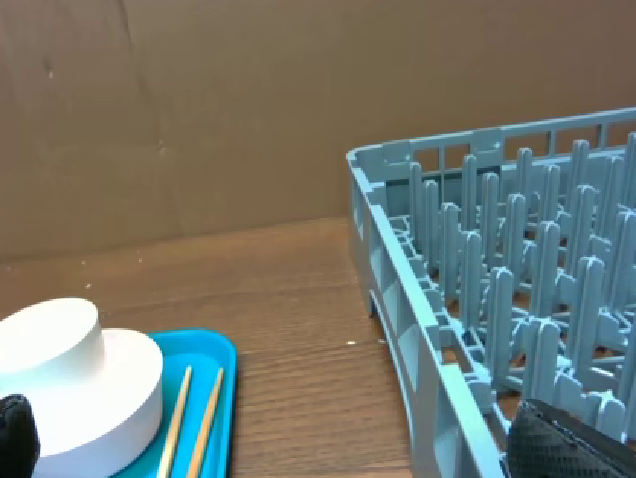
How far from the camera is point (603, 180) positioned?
0.491 meters

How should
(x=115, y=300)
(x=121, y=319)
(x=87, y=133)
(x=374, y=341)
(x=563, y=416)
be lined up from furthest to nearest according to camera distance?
(x=87, y=133) → (x=115, y=300) → (x=121, y=319) → (x=374, y=341) → (x=563, y=416)

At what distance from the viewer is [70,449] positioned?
265 millimetres

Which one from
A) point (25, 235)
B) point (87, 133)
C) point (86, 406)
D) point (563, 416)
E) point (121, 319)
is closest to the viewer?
point (563, 416)

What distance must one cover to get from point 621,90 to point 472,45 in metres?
0.186

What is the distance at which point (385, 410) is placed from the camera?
338 millimetres

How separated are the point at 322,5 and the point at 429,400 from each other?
17.20 inches

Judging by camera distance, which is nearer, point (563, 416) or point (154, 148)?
point (563, 416)

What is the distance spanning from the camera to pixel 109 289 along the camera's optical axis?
0.530m

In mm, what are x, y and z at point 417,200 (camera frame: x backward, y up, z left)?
(-519, 39, -100)

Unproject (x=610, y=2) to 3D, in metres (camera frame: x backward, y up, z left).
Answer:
(-0.556, 0.251, -0.309)

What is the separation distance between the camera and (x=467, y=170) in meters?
0.522

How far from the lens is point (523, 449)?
93mm

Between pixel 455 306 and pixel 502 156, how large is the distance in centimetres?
19.8

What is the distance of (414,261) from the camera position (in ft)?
1.018

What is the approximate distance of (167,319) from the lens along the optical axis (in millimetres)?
464

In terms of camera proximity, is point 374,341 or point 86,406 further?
point 374,341

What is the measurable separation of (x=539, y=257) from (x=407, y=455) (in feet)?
0.521

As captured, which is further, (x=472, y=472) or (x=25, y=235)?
(x=25, y=235)

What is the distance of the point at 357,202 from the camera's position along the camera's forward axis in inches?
18.31

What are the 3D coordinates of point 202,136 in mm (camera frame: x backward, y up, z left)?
(-578, 121, 138)

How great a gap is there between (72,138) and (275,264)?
0.944 ft

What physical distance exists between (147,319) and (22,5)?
1.190 feet
